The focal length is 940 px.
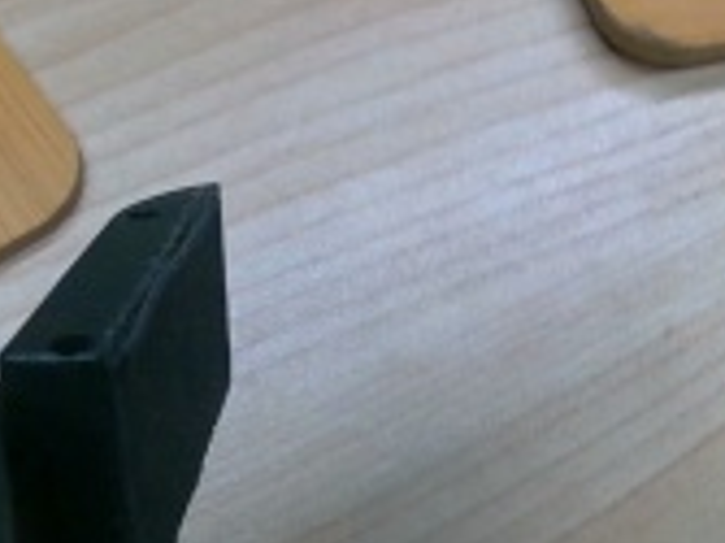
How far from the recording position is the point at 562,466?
135mm

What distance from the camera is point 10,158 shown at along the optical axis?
0.152 metres

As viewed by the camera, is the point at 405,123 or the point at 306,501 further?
the point at 405,123

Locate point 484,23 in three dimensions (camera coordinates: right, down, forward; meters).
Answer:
(0.022, -0.046, 0.170)

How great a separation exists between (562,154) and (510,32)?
0.027 m

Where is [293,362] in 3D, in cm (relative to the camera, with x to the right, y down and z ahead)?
(-1.0, 1.3, 14.0)

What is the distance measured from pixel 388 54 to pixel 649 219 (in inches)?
2.11

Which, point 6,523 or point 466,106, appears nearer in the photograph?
point 6,523

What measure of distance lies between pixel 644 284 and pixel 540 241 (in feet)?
0.058

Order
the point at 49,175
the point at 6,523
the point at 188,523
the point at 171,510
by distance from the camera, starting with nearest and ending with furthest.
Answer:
1. the point at 6,523
2. the point at 171,510
3. the point at 188,523
4. the point at 49,175

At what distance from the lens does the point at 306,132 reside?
0.520 ft

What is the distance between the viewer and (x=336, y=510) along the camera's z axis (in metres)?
0.131

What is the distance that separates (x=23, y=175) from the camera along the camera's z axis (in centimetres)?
15.1

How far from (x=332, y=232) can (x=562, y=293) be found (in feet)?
0.123

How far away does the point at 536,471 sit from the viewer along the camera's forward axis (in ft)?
0.440

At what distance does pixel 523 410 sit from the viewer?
13.8 centimetres

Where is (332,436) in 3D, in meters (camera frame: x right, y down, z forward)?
(-0.004, 0.023, 0.135)

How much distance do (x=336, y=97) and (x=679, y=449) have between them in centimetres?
7.9

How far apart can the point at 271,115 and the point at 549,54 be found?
0.169ft

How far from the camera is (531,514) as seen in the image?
0.131 m

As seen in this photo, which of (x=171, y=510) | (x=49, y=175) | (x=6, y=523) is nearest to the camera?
(x=6, y=523)

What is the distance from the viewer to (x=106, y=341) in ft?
0.235

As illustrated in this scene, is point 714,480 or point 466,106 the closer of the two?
point 714,480
